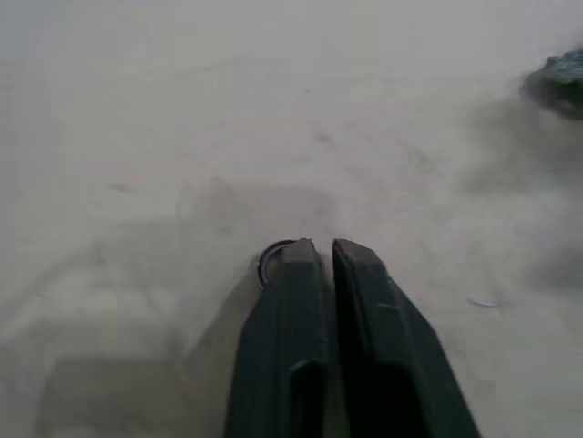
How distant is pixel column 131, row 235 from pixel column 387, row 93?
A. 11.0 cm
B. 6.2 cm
A.
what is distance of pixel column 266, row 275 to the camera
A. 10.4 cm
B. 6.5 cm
A.
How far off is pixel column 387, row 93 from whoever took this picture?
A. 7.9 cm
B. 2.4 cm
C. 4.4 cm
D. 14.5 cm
D.
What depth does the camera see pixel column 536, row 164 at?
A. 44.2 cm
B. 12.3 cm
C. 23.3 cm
B.
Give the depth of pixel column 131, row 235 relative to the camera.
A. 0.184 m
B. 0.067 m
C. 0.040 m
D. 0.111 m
D.
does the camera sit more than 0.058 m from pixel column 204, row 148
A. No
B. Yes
B.
